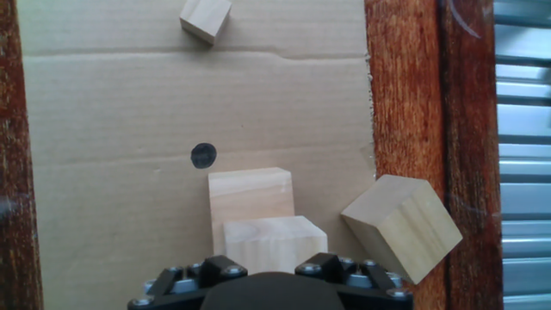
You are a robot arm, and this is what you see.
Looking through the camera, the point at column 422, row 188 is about 31.0 centimeters away.
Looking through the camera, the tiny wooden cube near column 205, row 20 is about 29.9 centimeters away.
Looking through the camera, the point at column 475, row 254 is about 39.1 centimeters away.
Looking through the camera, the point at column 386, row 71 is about 36.8 centimeters away.
